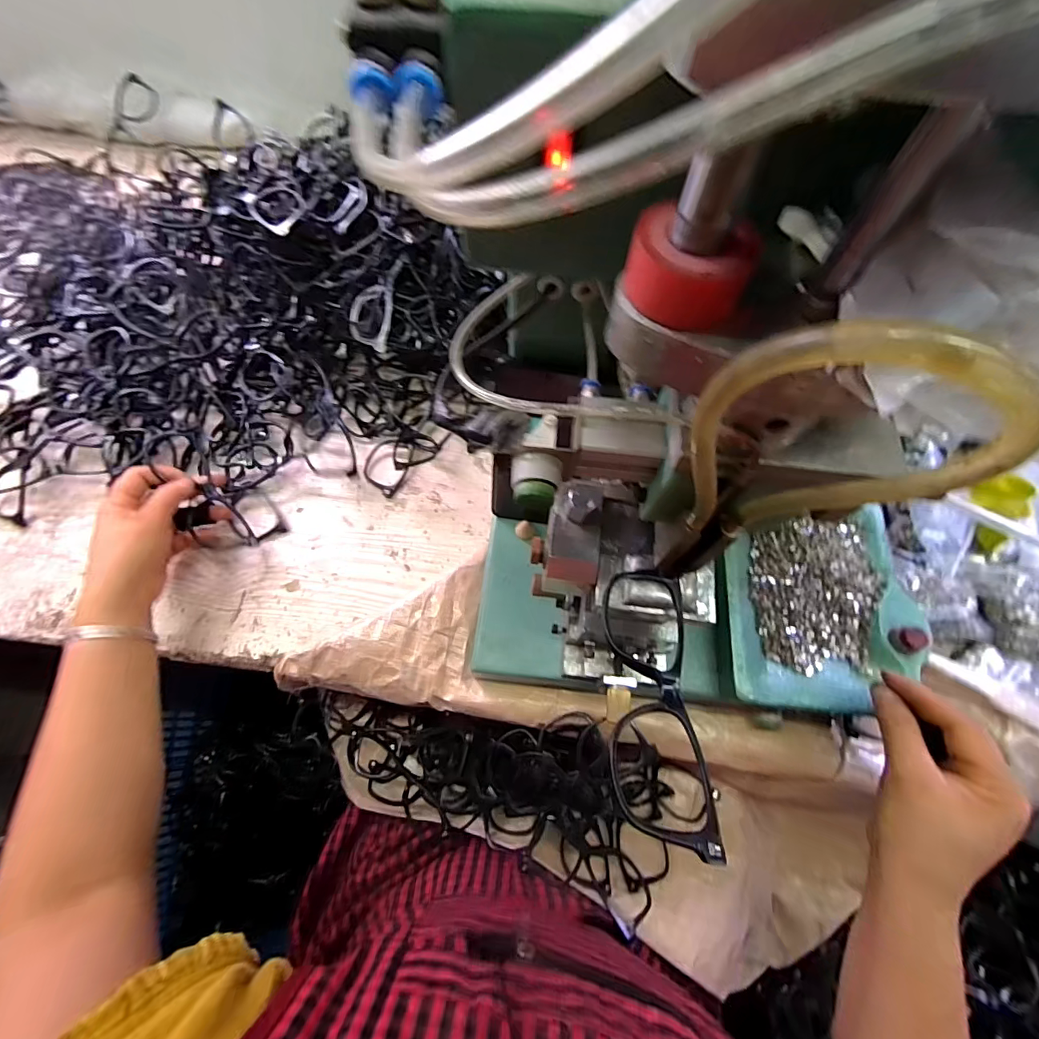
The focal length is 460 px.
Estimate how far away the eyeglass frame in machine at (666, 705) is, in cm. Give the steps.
Edge pixels: (629, 570), (677, 847)
Actual size ≈ 14.8 cm
Size in pixels = √((677 - 629)² + (847 - 570)²) = 281 px
Depth = focal length × actual size / size in pixels = 460 × 14.8 / 281 = 24.2 cm
